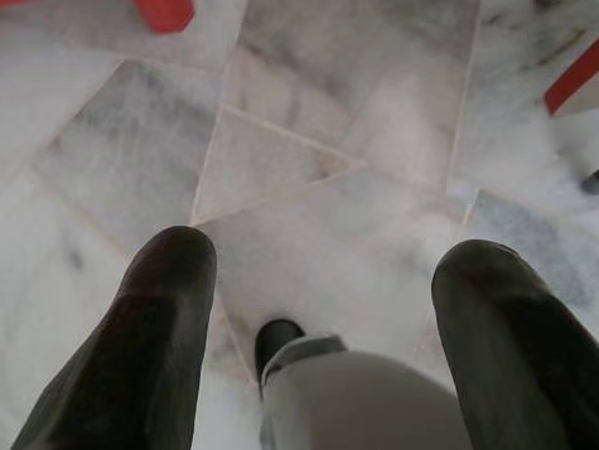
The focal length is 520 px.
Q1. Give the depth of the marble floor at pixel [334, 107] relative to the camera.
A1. ~692 mm

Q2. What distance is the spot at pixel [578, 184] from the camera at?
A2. ~693 mm

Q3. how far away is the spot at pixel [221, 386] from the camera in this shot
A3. ~624 mm

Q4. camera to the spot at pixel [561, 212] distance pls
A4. ~686 mm

